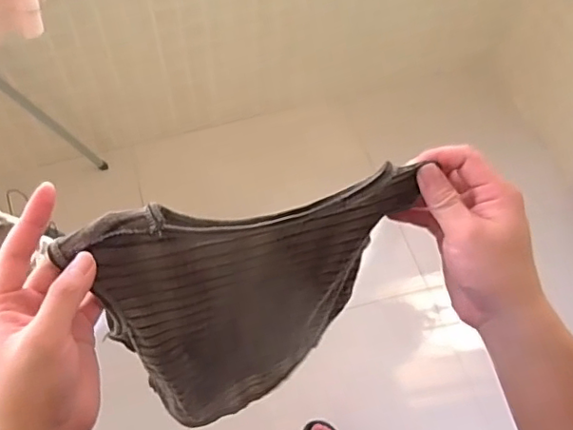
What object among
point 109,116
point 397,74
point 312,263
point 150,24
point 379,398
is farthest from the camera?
point 397,74

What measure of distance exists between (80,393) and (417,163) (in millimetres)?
287

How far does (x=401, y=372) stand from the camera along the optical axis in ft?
4.74

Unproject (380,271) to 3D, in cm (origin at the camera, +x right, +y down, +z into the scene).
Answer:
(23.7, 14.6, 144.3)

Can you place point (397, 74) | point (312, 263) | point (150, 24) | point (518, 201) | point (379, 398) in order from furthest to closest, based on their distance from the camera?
1. point (397, 74)
2. point (150, 24)
3. point (379, 398)
4. point (312, 263)
5. point (518, 201)

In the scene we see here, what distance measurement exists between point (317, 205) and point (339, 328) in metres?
1.10

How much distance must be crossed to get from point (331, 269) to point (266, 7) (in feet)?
4.49

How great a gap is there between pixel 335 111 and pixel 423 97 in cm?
30.1

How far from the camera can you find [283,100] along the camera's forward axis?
6.407ft

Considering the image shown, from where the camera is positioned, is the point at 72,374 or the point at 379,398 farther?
the point at 379,398

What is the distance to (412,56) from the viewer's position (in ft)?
6.36

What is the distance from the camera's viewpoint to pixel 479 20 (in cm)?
184.5

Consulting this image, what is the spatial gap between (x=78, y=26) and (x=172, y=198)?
66.5cm

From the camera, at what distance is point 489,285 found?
39.2 centimetres

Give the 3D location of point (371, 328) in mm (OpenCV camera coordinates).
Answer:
(218, 297, 1462)

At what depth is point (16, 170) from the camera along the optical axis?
5.789 feet

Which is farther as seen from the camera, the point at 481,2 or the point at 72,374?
the point at 481,2

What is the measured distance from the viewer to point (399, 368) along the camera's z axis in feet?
4.75

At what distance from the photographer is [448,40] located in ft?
6.21

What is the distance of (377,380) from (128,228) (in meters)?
1.22

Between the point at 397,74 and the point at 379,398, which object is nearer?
the point at 379,398

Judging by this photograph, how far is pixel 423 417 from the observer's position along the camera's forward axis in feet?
4.69

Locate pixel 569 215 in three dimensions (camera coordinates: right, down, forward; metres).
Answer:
(0.901, 0.005, 1.880)
